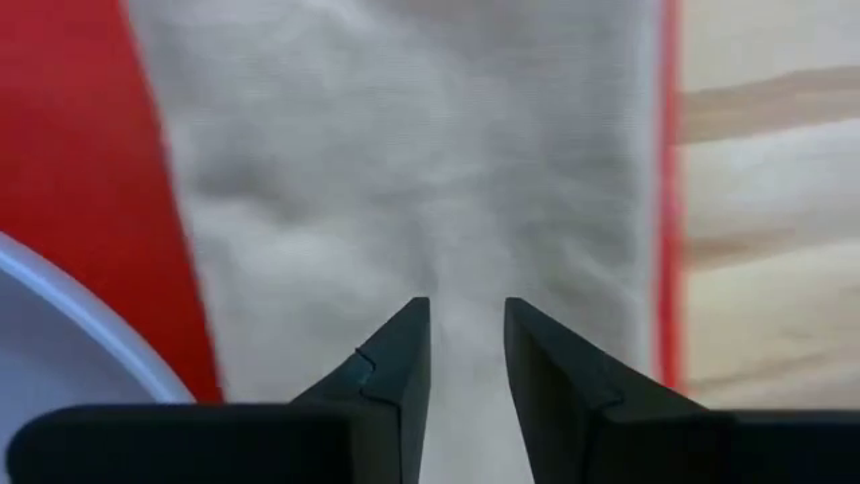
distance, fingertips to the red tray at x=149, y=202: 9.2 cm.
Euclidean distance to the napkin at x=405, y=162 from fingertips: 4.8 cm.
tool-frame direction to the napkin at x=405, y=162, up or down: Up.
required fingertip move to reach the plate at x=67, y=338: Left 10.2 cm, down 0.3 cm, back 0.3 cm.
